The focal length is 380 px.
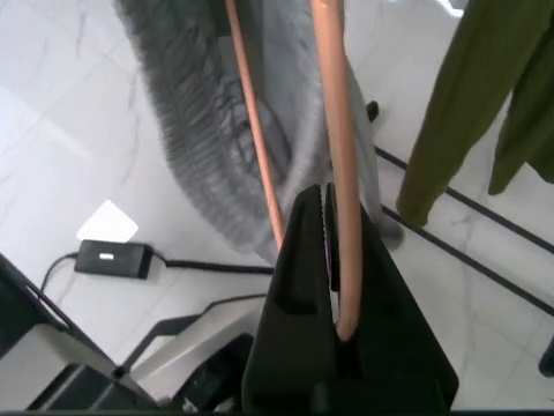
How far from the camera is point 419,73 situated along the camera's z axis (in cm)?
116.9

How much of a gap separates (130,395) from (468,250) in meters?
0.895

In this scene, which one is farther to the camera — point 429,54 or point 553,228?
point 429,54

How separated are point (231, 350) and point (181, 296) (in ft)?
1.161

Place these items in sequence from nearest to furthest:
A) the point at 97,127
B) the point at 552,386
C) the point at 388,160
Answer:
1. the point at 552,386
2. the point at 388,160
3. the point at 97,127

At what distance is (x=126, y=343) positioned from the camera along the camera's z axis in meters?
1.031

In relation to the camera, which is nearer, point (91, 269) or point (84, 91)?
point (91, 269)

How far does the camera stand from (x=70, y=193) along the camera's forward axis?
4.007ft

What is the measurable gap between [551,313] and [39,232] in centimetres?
146.7

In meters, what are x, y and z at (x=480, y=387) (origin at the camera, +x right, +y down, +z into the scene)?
(0.487, 0.430, 0.862)

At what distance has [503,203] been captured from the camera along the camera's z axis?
0.990 meters

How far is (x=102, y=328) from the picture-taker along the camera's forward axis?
1.055 metres

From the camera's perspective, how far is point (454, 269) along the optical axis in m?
0.957

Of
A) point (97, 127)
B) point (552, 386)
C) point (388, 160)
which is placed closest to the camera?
point (552, 386)

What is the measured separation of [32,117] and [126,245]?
26.57 inches

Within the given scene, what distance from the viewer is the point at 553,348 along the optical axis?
2.765 ft

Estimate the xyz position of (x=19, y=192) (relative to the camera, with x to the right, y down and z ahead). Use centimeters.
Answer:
(-85.6, -5.2, 125.2)

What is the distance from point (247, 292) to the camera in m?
1.026

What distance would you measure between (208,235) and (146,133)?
17.18 inches

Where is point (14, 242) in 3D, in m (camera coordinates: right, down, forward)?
(-0.829, 0.107, 1.190)

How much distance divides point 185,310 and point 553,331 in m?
0.945

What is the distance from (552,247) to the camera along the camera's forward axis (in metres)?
0.923
